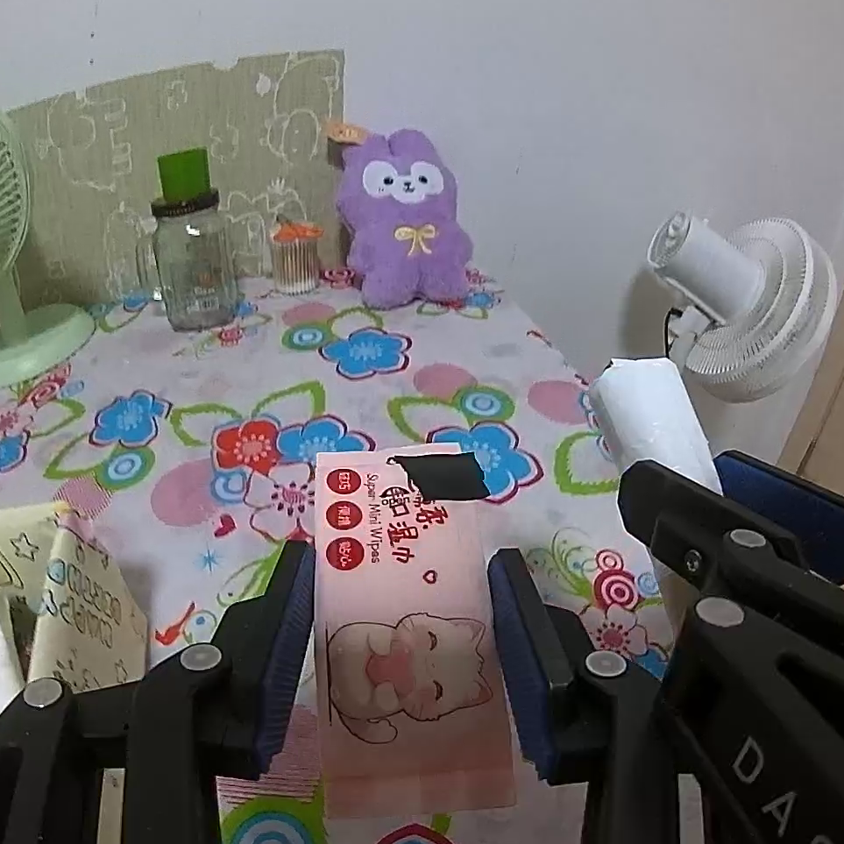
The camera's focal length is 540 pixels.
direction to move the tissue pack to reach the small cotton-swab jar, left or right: left
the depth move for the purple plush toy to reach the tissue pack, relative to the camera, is closer
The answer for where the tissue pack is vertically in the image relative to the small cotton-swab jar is down.
